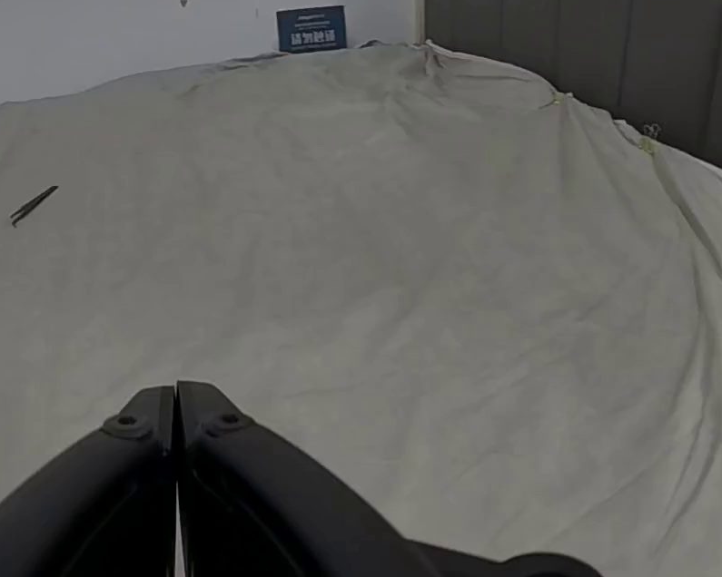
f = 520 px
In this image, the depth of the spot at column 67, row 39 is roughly 91.2 cm.
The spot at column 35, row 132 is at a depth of 72.0 cm.
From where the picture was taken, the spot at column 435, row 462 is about 33.0 cm away.
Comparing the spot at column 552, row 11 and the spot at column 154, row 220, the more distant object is the spot at column 552, row 11.
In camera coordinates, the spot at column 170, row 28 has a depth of 100.3 cm.
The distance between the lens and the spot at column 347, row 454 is 33.1 cm.
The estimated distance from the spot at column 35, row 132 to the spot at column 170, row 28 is 45.7 cm.
